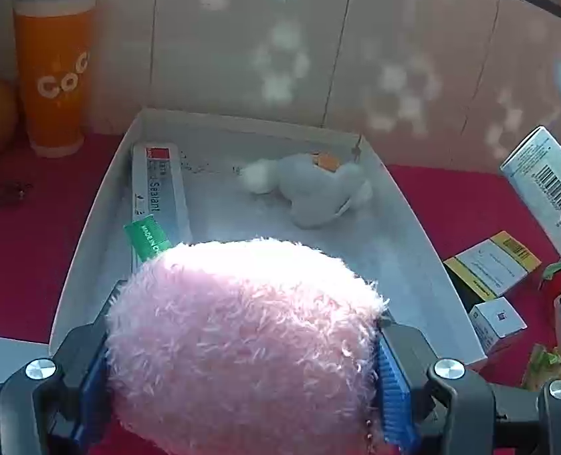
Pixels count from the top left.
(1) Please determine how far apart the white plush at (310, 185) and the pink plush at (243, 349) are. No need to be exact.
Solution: 26 centimeters.
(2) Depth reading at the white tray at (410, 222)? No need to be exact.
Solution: 35 centimeters.
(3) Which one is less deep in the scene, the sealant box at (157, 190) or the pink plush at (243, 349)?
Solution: The pink plush.
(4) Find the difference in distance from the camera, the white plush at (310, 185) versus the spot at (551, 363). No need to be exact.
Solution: 9 centimeters.
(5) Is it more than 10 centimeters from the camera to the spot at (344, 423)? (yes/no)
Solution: No.
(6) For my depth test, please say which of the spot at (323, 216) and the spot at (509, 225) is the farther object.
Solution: The spot at (509, 225).
